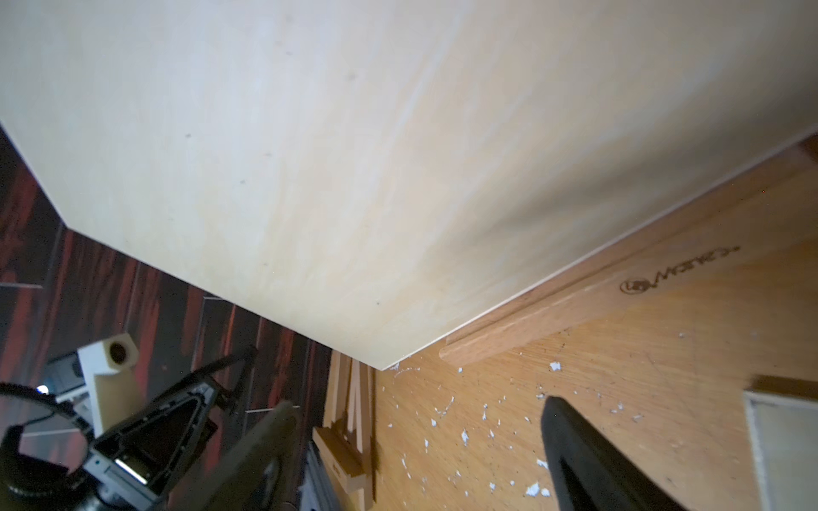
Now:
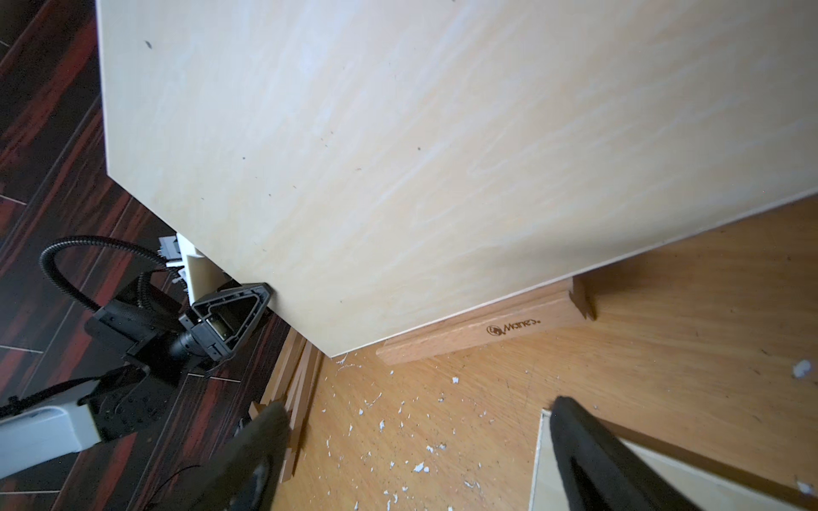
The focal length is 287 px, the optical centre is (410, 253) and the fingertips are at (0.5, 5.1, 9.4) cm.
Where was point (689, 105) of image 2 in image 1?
out of view
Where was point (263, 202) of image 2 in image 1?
[239, 196]
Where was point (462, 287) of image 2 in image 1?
[554, 235]
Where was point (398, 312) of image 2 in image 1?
[458, 298]
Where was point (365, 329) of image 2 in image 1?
[417, 330]
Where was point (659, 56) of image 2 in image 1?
out of view
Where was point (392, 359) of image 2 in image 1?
[463, 359]
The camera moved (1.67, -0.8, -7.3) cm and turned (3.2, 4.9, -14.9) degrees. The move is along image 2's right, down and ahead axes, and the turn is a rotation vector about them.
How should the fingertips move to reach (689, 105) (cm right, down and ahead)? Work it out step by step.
Match in image 1: out of view, so can't triangulate
Depth ≈ 10.5 cm
Right of the camera ≈ 10.3 cm
Down from the camera ≈ -5.1 cm
From the fingertips = (right, down, depth) - fingertips = (10.3, -5.1, 10.5) - (0.5, 5.1, 9.4) = (9.8, -10.2, 1.1) cm
Between the fingers? no
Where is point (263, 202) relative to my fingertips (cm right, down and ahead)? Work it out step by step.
Match in image 1: (239, 196)
Lens distortion: small
Without the rotation = (239, 196) rotated by (-3.2, -4.9, 14.9) degrees = (227, 163)
Shift in y = 163 - 202 = -39 px
Pixels from centre = 163 - 253 = -90 px
Depth = (focal length × move down - pixels from centre × move ahead) / shift = (287 × (-0.8) - (-90) × (-7.3)) / (-39) = (-229.6 - 657) / (-39) = -886.6 / (-39) = 22.7 cm
Right of the camera ≈ -11.7 cm
Down from the camera ≈ -3.8 cm
From the fingertips = (right, down, depth) - fingertips = (-11.7, -3.8, 22.7) - (0.5, 5.1, 9.4) = (-12.2, -8.9, 13.3) cm
Between the fingers? no
